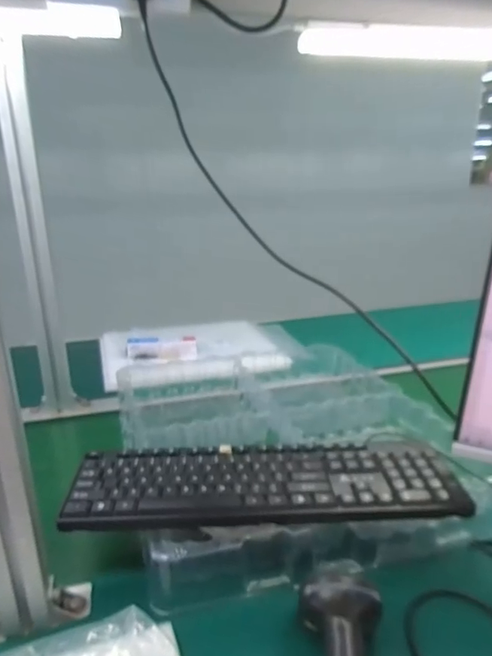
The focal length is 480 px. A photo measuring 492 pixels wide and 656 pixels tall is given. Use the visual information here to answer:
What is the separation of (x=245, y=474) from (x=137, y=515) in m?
0.121

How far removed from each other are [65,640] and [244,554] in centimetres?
18.1

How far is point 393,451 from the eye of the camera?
0.551m

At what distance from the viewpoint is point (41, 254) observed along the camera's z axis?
789 millimetres

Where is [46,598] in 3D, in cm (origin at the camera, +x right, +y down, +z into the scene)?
(-18.3, 24.9, 42.0)

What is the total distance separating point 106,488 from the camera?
496 mm

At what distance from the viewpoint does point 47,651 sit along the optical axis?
1.263ft

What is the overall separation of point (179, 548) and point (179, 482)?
7.2 cm

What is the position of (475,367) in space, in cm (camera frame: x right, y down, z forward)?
(23.0, 4.1, 49.0)

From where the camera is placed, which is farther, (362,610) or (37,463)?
(37,463)

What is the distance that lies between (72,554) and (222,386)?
412 millimetres

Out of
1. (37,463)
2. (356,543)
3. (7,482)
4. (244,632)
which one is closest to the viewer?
(7,482)

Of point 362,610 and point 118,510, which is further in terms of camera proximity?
point 118,510

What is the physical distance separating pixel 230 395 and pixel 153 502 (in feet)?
1.348

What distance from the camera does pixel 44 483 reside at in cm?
82.6

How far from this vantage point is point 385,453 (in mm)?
548

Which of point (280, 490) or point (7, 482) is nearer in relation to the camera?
point (7, 482)

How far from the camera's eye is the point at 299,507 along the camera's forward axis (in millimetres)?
464

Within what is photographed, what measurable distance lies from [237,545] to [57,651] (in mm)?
177

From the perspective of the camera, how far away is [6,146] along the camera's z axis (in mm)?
694

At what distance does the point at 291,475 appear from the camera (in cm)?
50.9

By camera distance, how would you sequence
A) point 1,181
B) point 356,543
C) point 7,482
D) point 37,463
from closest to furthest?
point 7,482 → point 356,543 → point 1,181 → point 37,463

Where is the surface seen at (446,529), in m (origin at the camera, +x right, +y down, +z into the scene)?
(0.226, 0.228, 0.535)
